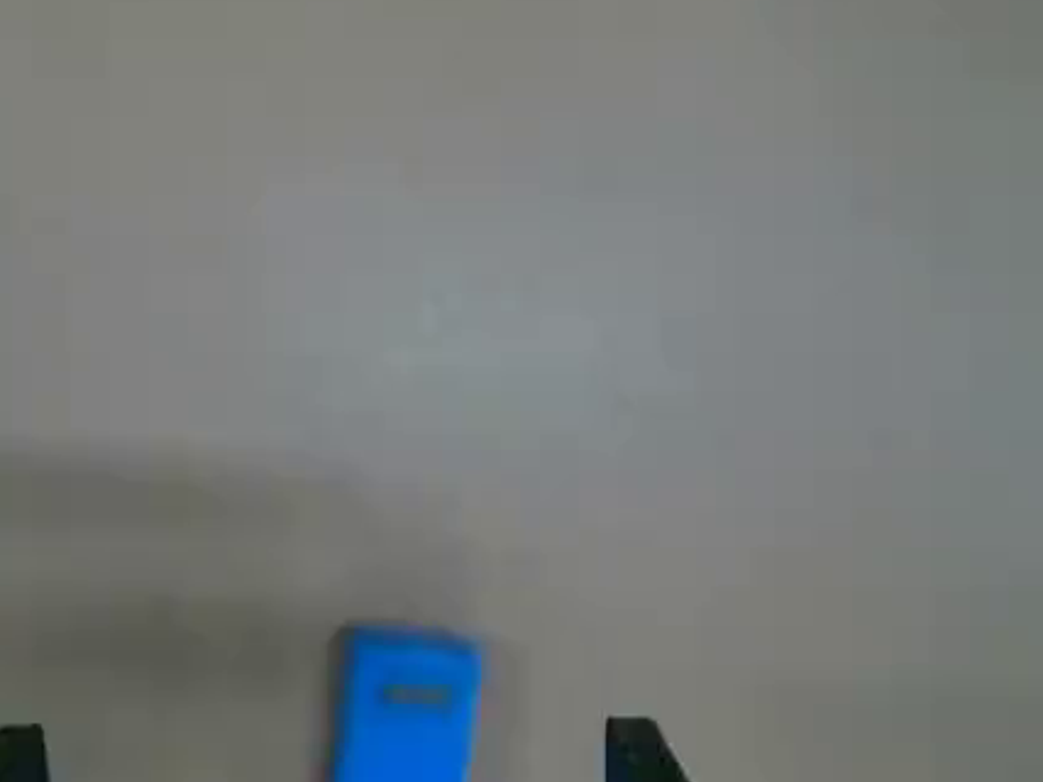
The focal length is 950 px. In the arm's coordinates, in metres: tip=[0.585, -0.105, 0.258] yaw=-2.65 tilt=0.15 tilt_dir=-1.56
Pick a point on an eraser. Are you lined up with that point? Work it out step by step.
Eraser: pixel (399, 768)
Where the gripper would land: (328, 534)
Offset right in the image ≈ 0.028 m
Offset up in the image ≈ -0.090 m
Image right, in the arm's axes = (cos(yaw), sin(yaw)) = (cos(-2.65), sin(-2.65)) = (-0.882, -0.472)
Image up, in the arm's axes = (-sin(yaw), cos(yaw)) = (0.472, -0.882)
Move = offset right × image right + offset up × image up = 0.028 × (-0.882, -0.472) + (-0.090) × (0.472, -0.882) = (-0.067, 0.066) m
Goal = tip + move = (0.585, -0.105) + (-0.067, 0.066) = (0.518, -0.039) m
Distance to move = √((-0.067)² + 0.066²) = 0.094 m
Lined up (within 0.02 m)? 0.094 ≥ 0.02, so no
